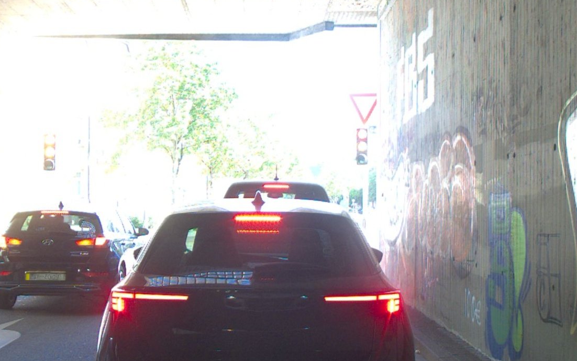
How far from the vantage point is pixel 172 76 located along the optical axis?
2095 inches

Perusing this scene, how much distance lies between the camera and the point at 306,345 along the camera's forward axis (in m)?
4.34

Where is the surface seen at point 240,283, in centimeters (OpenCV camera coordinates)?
(-25, 50, 432)

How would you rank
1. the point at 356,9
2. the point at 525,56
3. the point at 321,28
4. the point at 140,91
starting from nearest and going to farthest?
1. the point at 525,56
2. the point at 356,9
3. the point at 321,28
4. the point at 140,91

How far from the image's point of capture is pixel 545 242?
657 centimetres

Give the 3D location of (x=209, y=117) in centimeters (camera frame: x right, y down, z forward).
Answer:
(-531, -403, 5661)

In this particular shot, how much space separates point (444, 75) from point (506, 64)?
264cm

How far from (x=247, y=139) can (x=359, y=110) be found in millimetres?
48351

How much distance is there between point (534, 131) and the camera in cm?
690

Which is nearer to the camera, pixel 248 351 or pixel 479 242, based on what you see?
pixel 248 351

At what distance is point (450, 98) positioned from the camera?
10.0 meters

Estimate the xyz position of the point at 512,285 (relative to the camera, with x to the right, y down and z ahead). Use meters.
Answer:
(2.01, 0.90, 7.52)

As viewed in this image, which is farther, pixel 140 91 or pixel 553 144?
pixel 140 91

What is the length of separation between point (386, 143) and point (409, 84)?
8.36 ft

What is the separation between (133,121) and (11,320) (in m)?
46.1

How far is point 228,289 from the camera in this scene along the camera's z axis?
4.26m

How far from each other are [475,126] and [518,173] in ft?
5.36

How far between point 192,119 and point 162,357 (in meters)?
56.0

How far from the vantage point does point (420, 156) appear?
38.4ft

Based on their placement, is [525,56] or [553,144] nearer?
[553,144]

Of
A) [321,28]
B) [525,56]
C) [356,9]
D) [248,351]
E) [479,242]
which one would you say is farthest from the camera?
[321,28]

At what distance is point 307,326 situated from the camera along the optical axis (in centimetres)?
427

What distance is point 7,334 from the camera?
31.9ft
